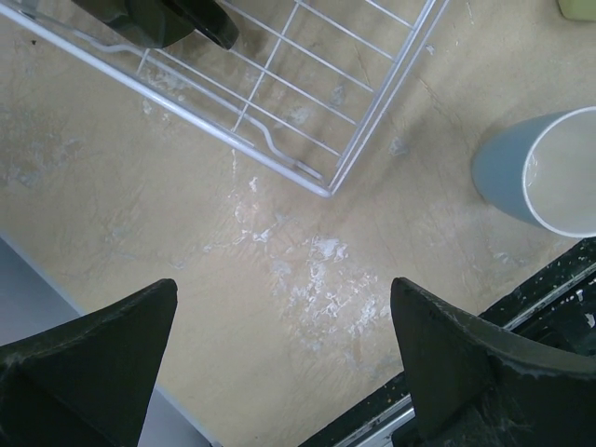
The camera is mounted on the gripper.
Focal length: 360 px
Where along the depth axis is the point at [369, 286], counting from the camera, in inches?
13.8 in
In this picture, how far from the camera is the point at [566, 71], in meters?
0.307 m
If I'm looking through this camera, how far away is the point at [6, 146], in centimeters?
33.2 cm
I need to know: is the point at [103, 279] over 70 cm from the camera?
no
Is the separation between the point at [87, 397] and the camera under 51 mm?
no
